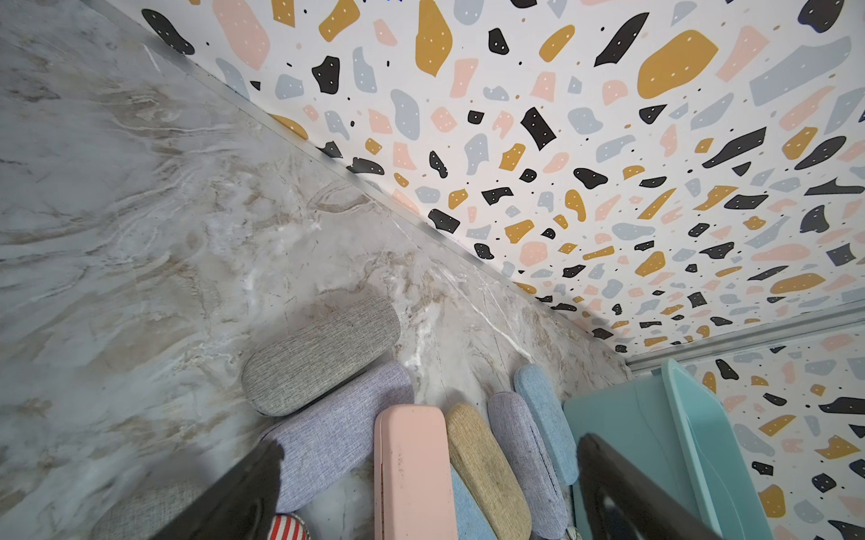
Which way is the pink case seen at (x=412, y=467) from the hand, and how far along each of the hand's axes?
A. left by 1.2 centimetres / down by 16.0 centimetres / forward by 10.1 centimetres
B. left by 1.2 centimetres / up by 16.0 centimetres / forward by 10.1 centimetres
A
